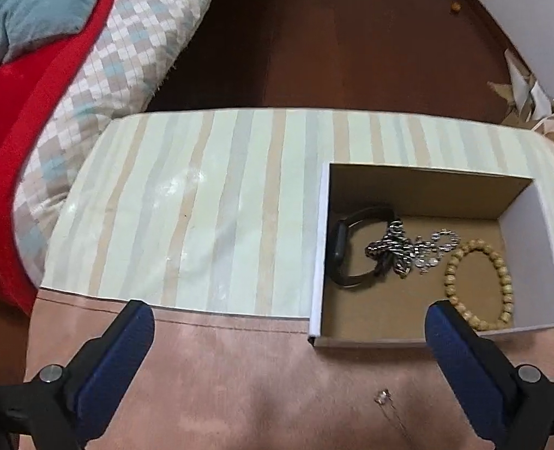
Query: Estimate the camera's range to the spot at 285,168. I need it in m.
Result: Approximately 0.316 m.
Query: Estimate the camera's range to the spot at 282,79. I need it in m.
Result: Approximately 1.016 m.
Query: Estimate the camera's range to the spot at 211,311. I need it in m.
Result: Approximately 0.262 m.
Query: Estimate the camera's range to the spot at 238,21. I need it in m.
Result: Approximately 1.213 m.
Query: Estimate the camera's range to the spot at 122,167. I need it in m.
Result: Approximately 0.336 m.
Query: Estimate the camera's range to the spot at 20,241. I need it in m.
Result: Approximately 0.295 m.
